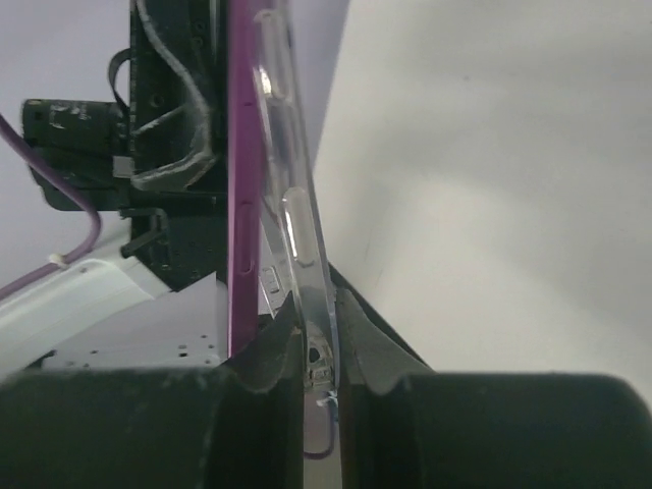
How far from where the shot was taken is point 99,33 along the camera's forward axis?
1.770 ft

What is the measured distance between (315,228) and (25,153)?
0.687 feet

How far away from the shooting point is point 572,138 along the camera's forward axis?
0.274 metres

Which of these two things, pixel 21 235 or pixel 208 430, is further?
pixel 21 235

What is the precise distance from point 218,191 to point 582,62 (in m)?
0.258

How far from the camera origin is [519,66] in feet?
1.026

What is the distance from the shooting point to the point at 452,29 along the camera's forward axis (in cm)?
37.9

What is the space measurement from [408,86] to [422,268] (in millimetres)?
203

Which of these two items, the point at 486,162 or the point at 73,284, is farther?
the point at 486,162

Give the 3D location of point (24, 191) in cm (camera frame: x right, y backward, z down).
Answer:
(-43.4, -56.5, -8.5)

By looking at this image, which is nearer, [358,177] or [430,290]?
[430,290]

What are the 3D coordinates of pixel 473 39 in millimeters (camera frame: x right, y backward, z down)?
(132, -357, -191)

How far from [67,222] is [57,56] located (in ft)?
0.761

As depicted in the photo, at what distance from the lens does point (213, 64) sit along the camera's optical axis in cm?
19.5

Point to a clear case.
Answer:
(293, 204)

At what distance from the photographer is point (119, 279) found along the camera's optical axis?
301 mm

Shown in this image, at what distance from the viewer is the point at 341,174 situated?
562mm

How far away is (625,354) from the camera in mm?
241
